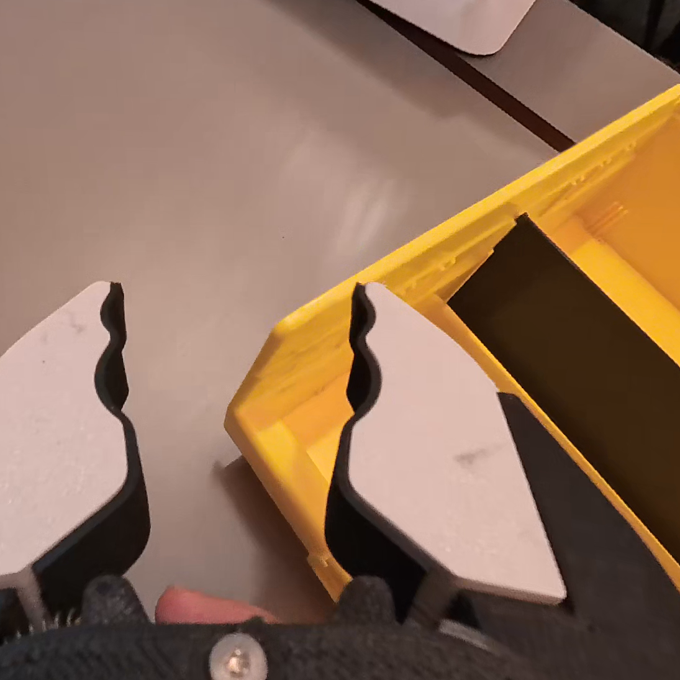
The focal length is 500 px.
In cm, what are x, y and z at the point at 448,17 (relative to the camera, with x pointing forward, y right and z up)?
(42.2, 8.3, 26.3)

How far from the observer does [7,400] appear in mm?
78

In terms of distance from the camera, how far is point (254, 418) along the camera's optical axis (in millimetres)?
190

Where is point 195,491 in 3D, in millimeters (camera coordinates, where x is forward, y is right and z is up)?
(221, -67, -68)

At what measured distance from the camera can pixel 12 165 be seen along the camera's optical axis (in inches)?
9.91

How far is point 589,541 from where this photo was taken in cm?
7.5

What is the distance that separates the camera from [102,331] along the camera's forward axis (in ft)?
0.317

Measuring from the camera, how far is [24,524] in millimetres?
61

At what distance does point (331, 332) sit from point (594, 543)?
0.120 meters

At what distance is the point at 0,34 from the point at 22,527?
36.8 cm

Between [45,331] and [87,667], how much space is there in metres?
0.069

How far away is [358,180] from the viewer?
0.327 meters

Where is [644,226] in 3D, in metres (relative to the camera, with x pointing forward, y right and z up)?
(0.343, 0.176, 0.069)

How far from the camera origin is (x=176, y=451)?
0.734 feet

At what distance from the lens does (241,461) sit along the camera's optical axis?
23.3 centimetres
